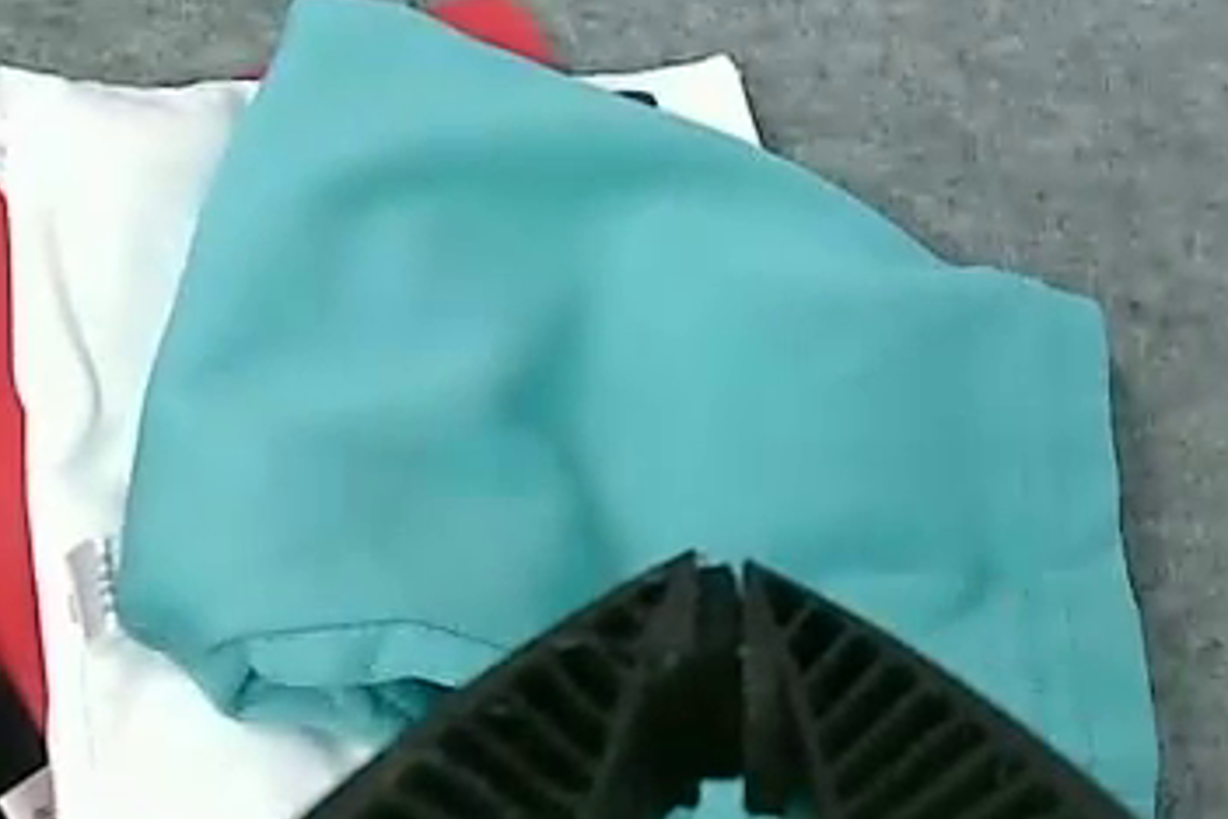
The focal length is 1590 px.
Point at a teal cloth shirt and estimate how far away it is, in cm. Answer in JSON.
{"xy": [519, 334], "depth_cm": 25.1}
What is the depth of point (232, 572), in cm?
21.6
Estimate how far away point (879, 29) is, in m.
0.353
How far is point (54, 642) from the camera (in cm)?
22.9
